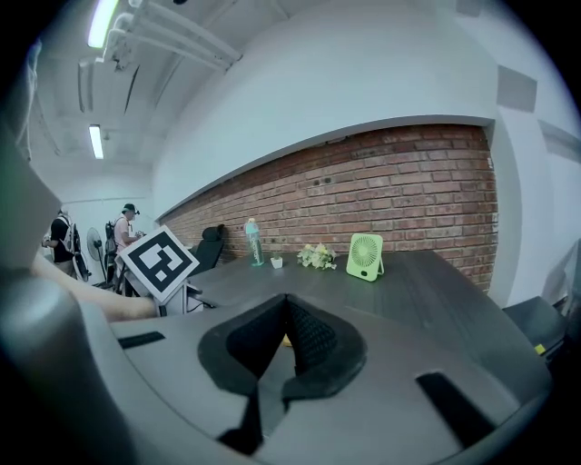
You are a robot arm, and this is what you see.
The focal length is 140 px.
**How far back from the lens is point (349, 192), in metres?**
I'd say 0.728 metres.

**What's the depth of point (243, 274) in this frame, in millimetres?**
It's about 649 millimetres away.

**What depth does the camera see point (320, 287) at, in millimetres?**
That's 454 millimetres.

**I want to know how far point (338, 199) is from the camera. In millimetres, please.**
About 766 millimetres from the camera.

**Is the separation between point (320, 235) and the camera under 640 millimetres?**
no

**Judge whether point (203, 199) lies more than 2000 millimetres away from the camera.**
no

